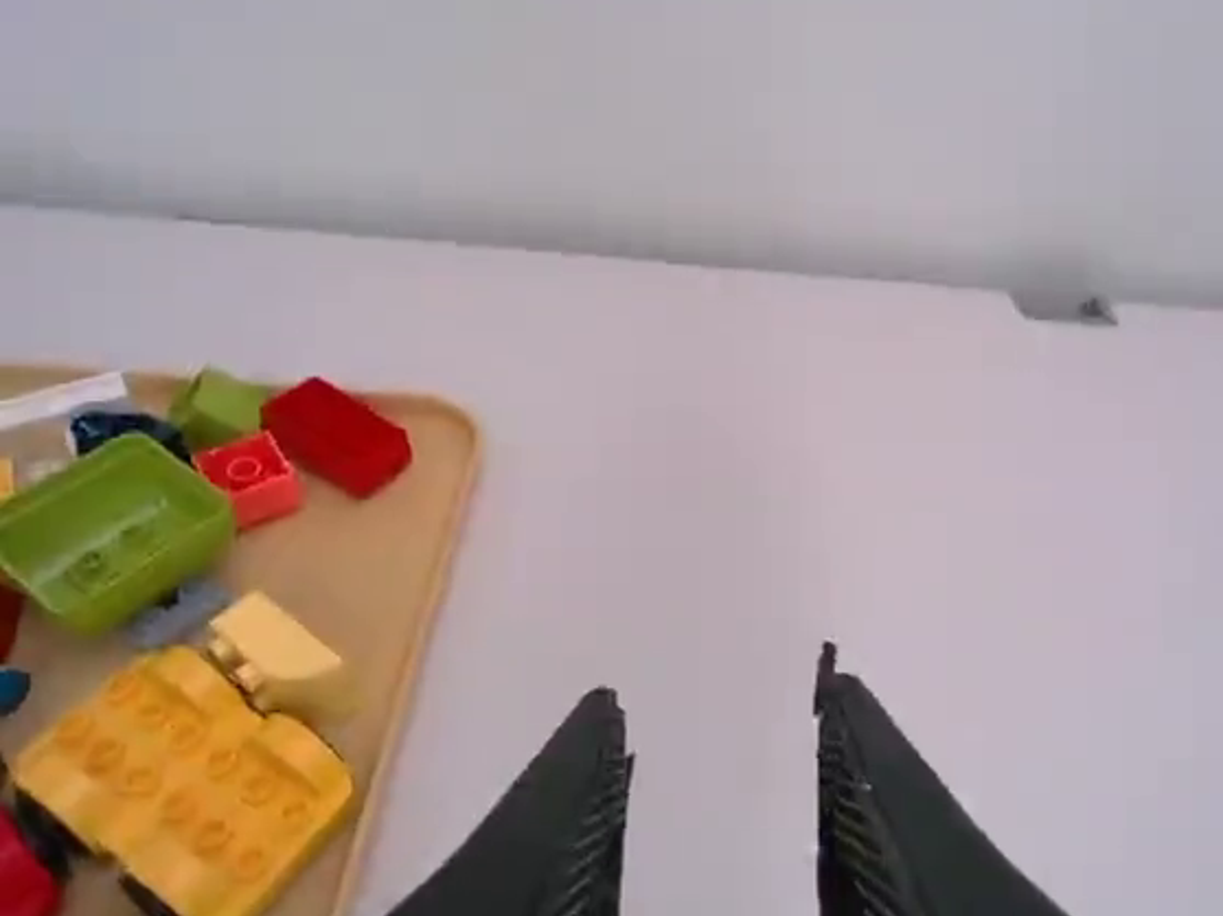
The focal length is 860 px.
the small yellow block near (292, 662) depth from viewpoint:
11.3 inches.
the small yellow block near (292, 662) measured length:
2.2 inches.
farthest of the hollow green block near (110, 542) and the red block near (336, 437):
The red block.
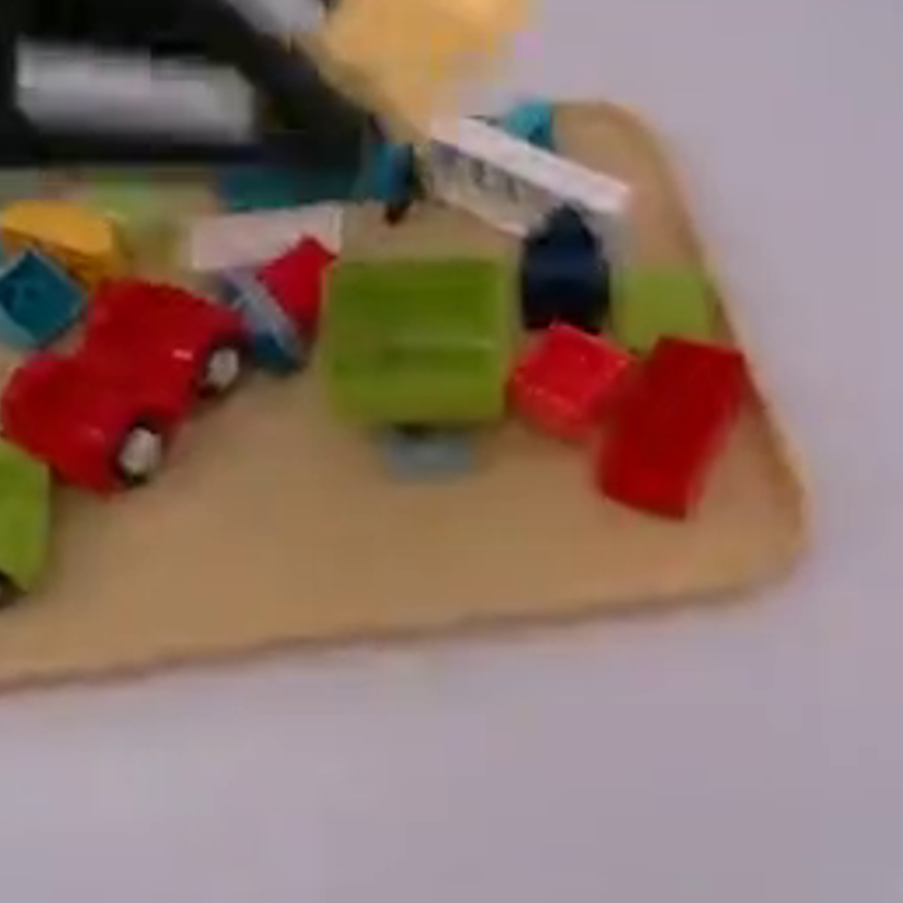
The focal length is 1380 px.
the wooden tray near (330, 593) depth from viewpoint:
18.2 inches.
